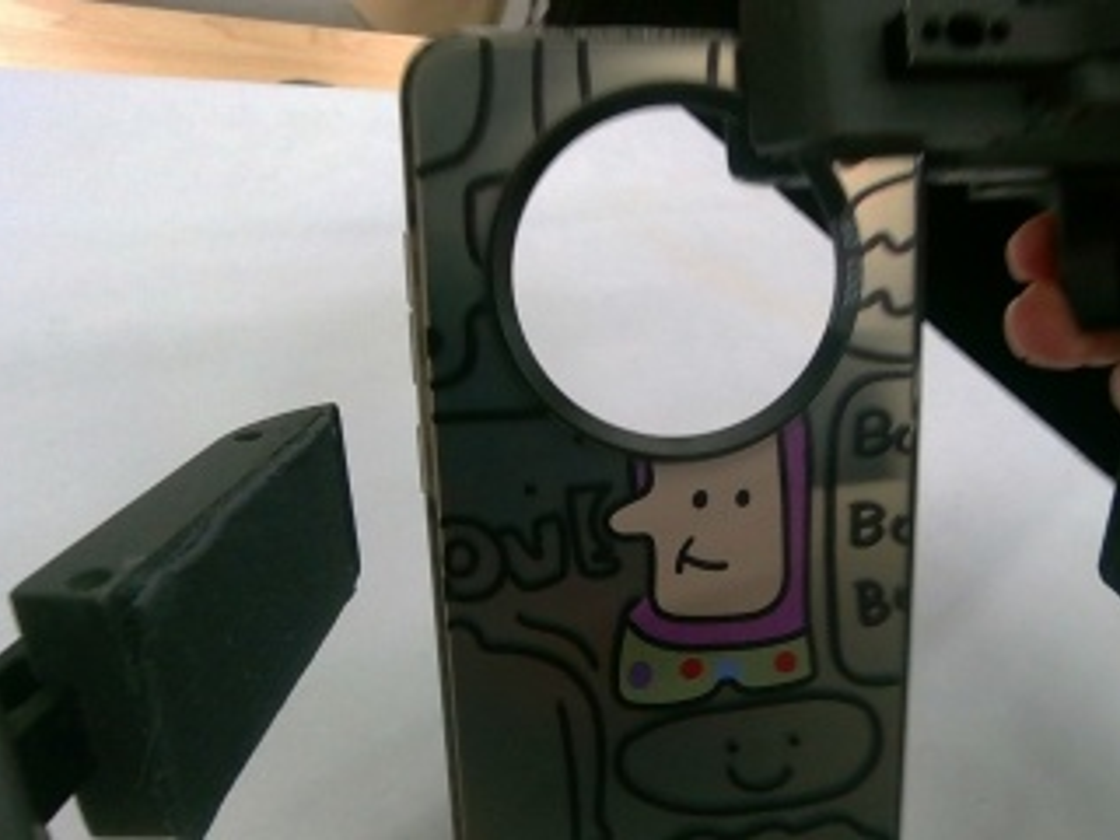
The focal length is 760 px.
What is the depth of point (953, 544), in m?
0.317
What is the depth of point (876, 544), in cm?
10.6
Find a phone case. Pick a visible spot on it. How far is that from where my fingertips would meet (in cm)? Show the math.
Where the fingertips would meet: pixel (712, 470), depth ≈ 11.4 cm
Phone case: pixel (677, 673), depth ≈ 10.5 cm
Ahead = object depth − fingertip depth = 10.5 − 11.4 = -0.9 cm
Right of the fingertips ≈ -0.5 cm
Down from the fingertips ≈ 2.8 cm
Straight-line distance = √(ahead² + right² + down²) = √((-0.9)² + (-0.5)² + 2.8²) = 3.0 cm
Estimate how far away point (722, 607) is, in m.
0.104
